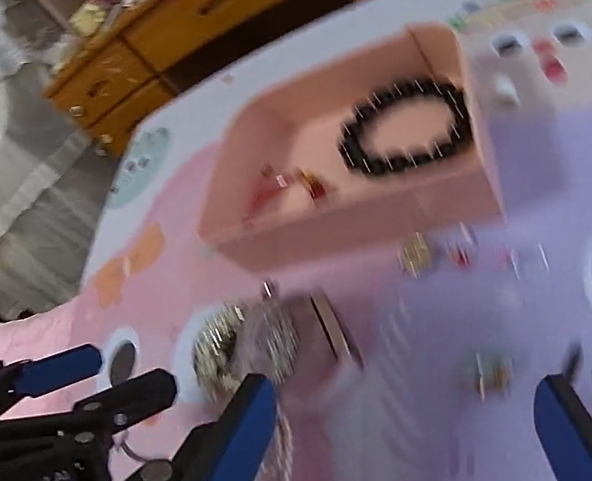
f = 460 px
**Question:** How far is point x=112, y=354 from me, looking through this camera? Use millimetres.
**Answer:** About 366mm.

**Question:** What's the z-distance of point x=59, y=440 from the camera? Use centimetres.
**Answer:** I'd say 13.5cm.

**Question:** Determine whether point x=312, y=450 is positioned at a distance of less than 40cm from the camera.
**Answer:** yes

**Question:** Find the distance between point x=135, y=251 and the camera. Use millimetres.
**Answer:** Point x=135, y=251 sits about 421mm away.

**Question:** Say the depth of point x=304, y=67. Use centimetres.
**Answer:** That's 41.4cm.

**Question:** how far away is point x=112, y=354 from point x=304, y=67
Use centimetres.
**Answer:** Straight line: 31.3cm.

